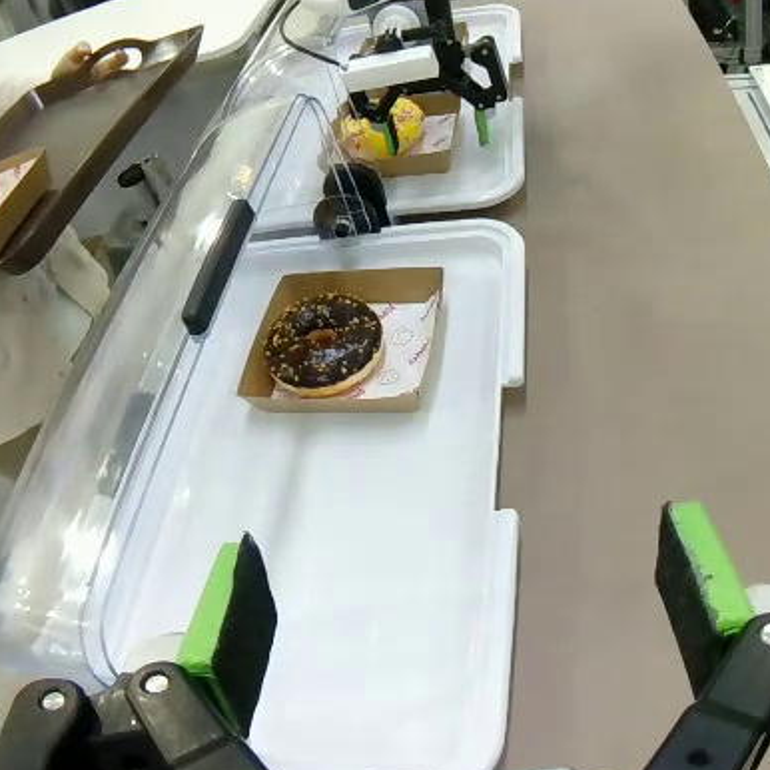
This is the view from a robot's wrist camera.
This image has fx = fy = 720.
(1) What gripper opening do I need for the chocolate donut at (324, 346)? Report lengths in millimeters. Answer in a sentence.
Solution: The true width of the chocolate donut at (324, 346) is 93 mm.
